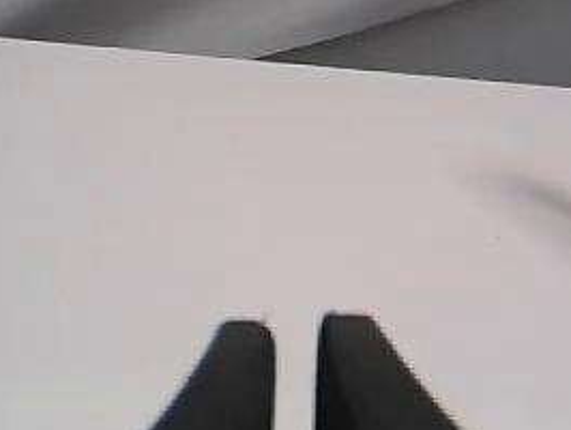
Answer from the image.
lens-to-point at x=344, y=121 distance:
611 millimetres
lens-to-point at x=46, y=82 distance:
624 millimetres
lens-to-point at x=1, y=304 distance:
444 millimetres
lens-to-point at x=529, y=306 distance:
470 millimetres
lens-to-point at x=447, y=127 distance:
612 millimetres
